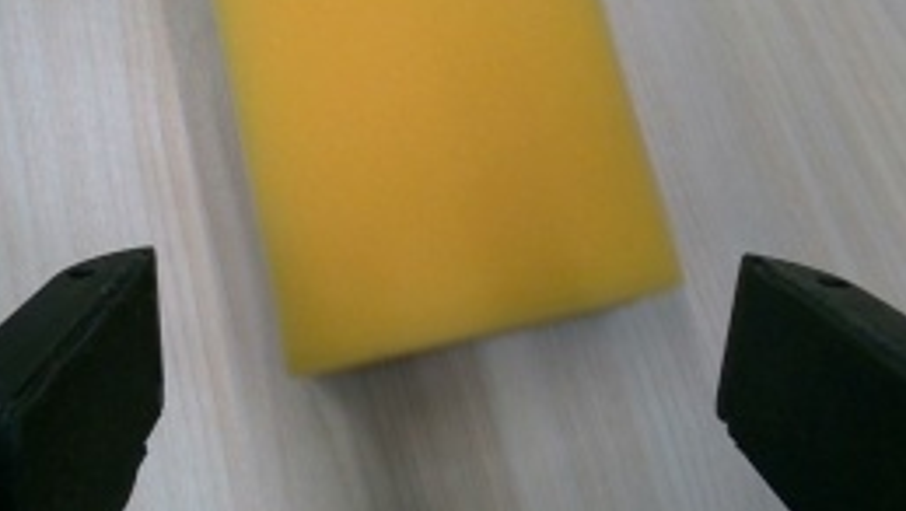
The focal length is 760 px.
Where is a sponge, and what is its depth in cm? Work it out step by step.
Location: (421, 78)
Opposite edges: (237, 98), (607, 23)
Span in pixels = sqrt((607 - 237)**2 + (98 - 23)**2) = 378 px
True span ~ 7.0 cm
Distance = focal length * true span / span in pixels = 760 * 7.0 / 378 = 14.1 cm
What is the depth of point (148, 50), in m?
0.17
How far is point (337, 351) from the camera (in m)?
0.13
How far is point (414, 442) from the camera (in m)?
0.16
